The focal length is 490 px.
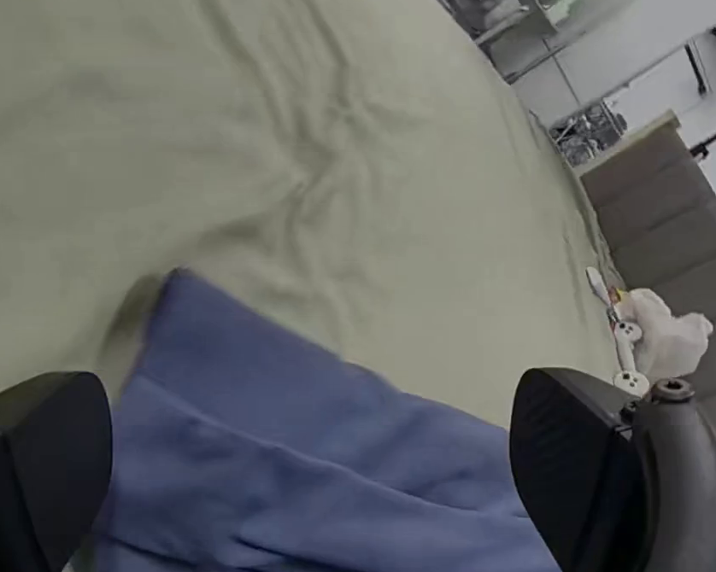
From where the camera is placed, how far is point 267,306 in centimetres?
24.4

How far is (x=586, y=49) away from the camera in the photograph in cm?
303.7

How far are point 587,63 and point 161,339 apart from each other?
3.56 meters

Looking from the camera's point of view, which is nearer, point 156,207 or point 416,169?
point 156,207

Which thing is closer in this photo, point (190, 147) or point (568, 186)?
point (190, 147)

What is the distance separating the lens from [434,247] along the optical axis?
0.42 m

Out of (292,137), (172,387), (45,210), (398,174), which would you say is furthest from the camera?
(398,174)

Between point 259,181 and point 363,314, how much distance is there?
0.10 meters

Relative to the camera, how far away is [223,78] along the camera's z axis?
0.914 feet

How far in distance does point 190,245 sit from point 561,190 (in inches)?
41.48

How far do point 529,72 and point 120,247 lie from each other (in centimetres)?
393.2

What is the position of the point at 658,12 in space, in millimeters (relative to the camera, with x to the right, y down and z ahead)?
(2178, -1729, 2593)

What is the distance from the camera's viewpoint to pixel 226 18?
0.30 m

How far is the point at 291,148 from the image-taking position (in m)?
0.31

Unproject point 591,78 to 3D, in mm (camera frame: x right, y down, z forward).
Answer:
(1607, -1291, 2804)

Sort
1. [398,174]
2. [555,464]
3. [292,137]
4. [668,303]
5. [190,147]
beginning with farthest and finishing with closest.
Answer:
[668,303] > [398,174] > [292,137] > [190,147] > [555,464]

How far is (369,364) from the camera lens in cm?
29.1

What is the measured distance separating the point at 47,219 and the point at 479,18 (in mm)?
5106

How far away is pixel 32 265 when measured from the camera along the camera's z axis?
15.2cm

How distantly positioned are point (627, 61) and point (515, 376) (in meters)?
3.07

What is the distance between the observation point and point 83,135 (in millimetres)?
185

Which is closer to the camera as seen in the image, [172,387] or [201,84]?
[172,387]

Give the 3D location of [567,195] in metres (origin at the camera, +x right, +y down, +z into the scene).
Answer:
(0.526, -0.202, 1.130)
